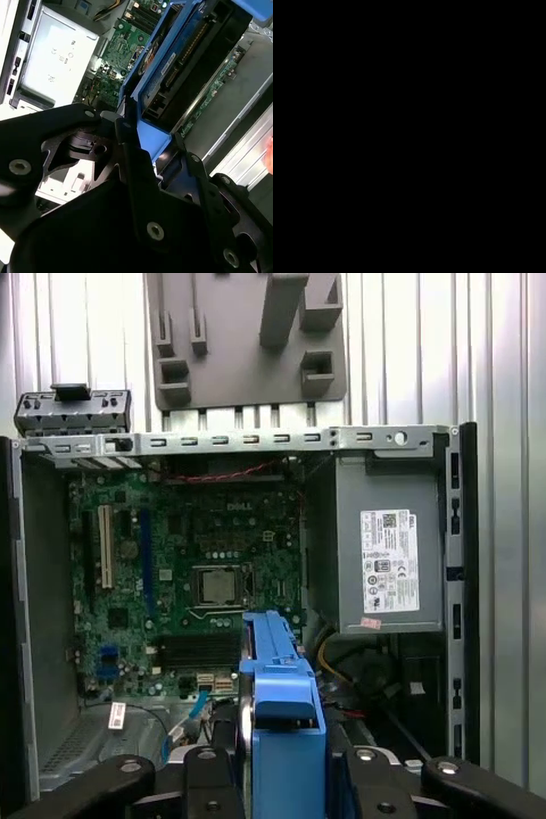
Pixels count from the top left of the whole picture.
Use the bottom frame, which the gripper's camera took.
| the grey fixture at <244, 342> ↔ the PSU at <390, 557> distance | 11.5 inches |
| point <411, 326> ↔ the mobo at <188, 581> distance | 14.7 inches |
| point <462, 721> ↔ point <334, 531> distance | 6.7 inches |
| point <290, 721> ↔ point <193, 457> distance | 9.6 inches |
